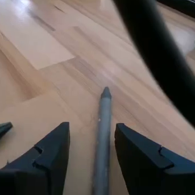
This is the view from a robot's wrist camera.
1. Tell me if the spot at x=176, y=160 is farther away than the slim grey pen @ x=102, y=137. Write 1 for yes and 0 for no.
0
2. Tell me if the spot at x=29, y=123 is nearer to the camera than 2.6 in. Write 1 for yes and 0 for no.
0
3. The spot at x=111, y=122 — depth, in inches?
Maybe 5.2 in.
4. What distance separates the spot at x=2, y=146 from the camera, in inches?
It's about 3.9 in away.
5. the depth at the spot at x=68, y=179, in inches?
It's roughly 3.9 in from the lens.
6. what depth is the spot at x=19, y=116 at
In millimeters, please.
Around 117 mm.
